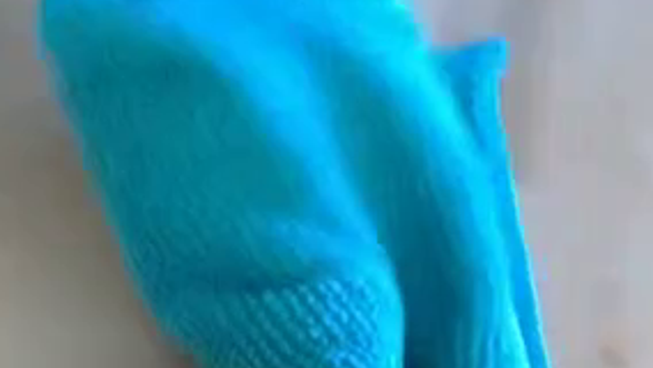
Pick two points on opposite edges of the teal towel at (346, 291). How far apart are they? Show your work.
True size ≈ 5.1 cm
Edges: (197, 355), (518, 219)
Apparent size = sqrt((518 - 197)^2 + (355 - 219)^2) = 349 px
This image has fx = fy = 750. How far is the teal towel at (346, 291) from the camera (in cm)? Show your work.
Distance = focal length * true size / apparent size = 750 * 5.1 / 349 = 11.0 cm
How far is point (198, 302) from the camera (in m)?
0.101
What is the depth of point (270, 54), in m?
0.110
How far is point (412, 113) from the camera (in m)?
0.108
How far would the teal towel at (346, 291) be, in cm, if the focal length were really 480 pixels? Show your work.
Distance = focal length * true size / apparent size = 480 * 5.1 / 349 = 7.0 cm
